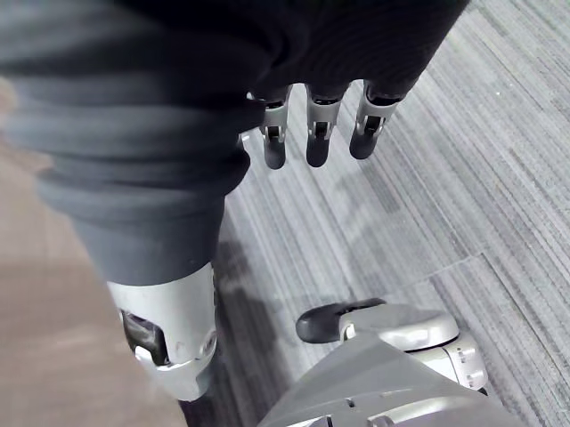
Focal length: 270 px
**Can you see whether point (355, 133) or point (527, 291) is farther from the camera? Answer in a sentence.**
Point (527, 291) is further away.

**Straight-line distance, point (151, 280) to point (290, 244)? No need to be exact. Tell me briefly.**
About 50 cm apart.

**What's the spatial distance between point (527, 291) and point (355, 133)? No need to be exact. Answer in a sentence.**
That's roughly 54 cm.

